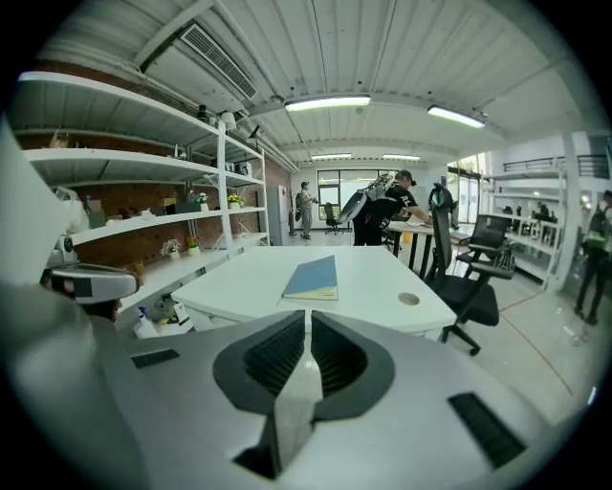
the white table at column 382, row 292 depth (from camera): 36.2 cm
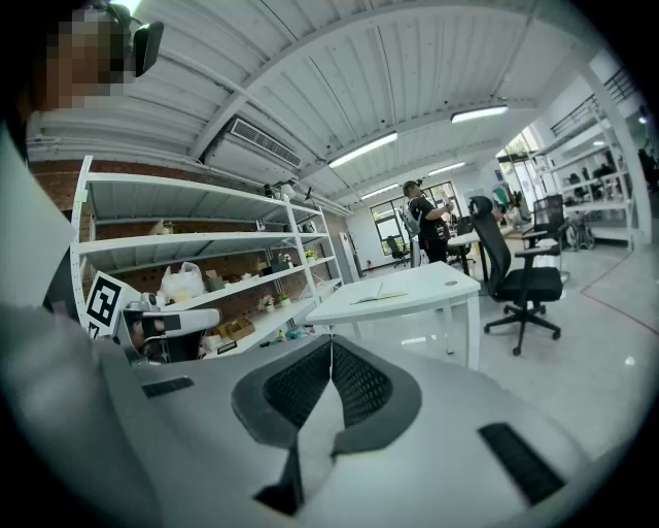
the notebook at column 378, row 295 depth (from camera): 74.5 cm
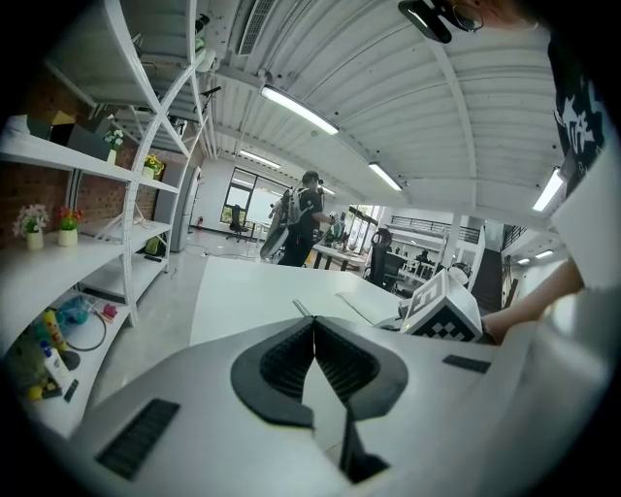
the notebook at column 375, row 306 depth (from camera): 47.9 cm
